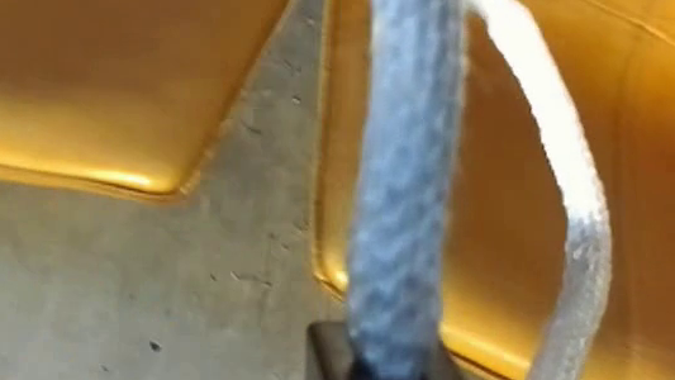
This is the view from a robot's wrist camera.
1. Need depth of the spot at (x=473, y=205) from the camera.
Approximately 0.48 metres
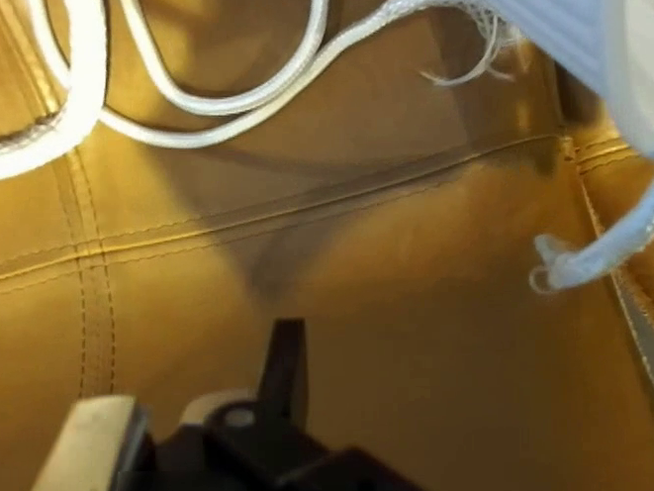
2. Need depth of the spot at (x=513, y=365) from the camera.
Approximately 0.23 metres
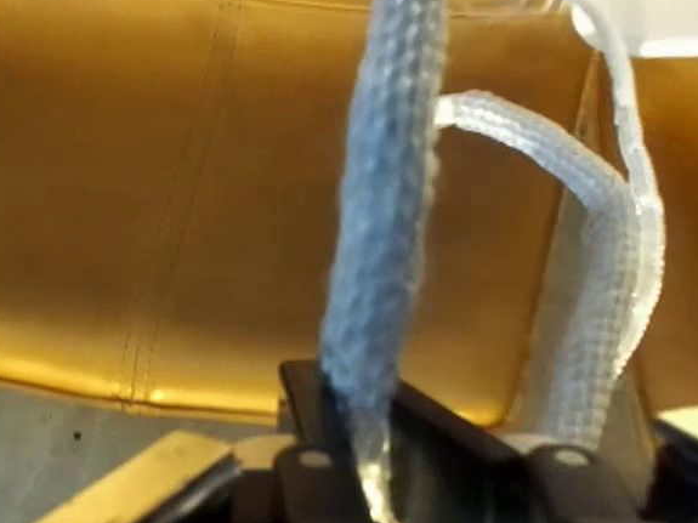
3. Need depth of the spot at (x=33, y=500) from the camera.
Approximately 0.49 metres
